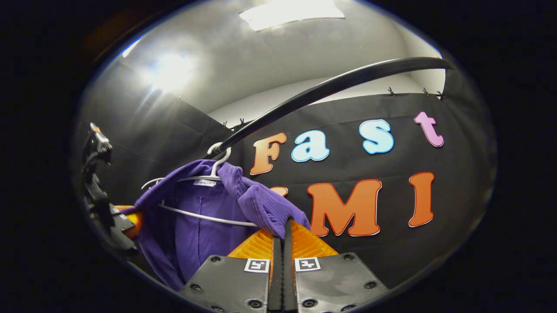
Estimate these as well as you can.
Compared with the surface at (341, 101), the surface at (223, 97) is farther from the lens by 1.410 m.
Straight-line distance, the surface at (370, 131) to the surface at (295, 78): 1.777 m.
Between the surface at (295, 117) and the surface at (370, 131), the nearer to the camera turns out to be the surface at (370, 131).
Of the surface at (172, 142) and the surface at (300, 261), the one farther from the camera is the surface at (172, 142).
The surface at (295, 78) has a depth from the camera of 1.883 m.
